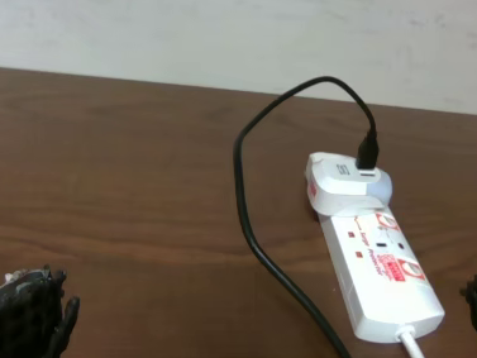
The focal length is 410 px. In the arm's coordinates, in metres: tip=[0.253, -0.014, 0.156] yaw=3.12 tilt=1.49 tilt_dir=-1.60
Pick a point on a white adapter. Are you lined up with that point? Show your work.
White adapter: at (394, 306)
Spot straight below the gripper: below the image
Gap right in the image: about 0.105 m
Gap up in the image: about 0.123 m
Image right, in the arm's axes = (cos(yaw), sin(yaw)) = (cos(3.12), sin(3.12)) = (-1.000, 0.022)
Image up, in the arm's axes = (-sin(yaw), cos(yaw)) = (-0.022, -1.000)
Move = gap right * image right + gap up * image up = 0.105 * (-1.000, 0.022) + 0.123 * (-0.022, -1.000) = (-0.108, -0.121) m
Goal = tip + move = (0.253, -0.014) + (-0.108, -0.121) = (0.145, -0.135) m
Distance to move = sqrt((-0.108)^2 + (-0.121)^2) = 0.162 m
Lined up (within 0.02 m)? 0.162 >= 0.02, so no
